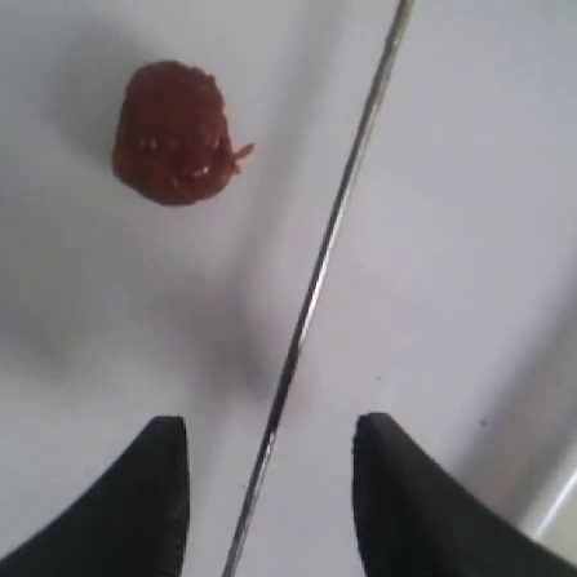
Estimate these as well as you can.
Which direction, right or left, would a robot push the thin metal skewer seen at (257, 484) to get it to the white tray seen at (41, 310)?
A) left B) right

A

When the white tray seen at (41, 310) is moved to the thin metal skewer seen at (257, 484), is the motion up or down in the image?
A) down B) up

A

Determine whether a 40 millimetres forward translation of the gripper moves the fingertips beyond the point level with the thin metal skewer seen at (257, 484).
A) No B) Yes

B

